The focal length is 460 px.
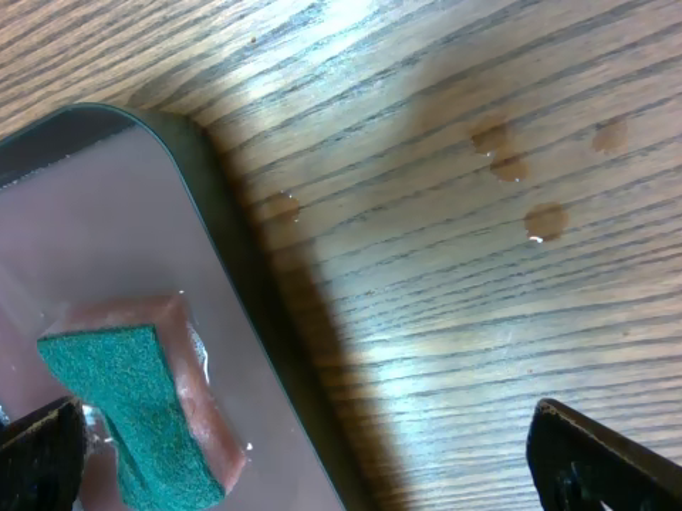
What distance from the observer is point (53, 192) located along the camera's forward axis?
0.172 metres

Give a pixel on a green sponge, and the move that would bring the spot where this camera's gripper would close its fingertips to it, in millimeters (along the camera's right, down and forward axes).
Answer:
(132, 405), offset (-74, 24, 80)

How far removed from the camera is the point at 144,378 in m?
0.169

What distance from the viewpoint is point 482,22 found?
0.447 ft

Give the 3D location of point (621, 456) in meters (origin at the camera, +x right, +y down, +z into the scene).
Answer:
(0.042, 0.030, 0.072)

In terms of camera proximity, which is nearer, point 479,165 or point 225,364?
point 479,165

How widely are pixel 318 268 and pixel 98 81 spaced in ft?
0.338

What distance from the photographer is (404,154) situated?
0.504 feet

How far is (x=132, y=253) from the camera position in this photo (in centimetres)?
17.9

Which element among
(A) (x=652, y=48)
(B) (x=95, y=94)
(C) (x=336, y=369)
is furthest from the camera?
(C) (x=336, y=369)

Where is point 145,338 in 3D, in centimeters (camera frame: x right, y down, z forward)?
(-7.1, 3.0, 16.2)

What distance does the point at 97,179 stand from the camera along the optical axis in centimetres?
16.7

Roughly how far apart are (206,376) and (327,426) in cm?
5.7

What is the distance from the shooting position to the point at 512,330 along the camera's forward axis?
175mm

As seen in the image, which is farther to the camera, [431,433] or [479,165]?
[431,433]

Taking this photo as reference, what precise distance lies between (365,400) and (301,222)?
0.083m

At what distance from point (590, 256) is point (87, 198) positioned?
18.3 cm

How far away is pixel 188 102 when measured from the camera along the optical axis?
0.507 feet
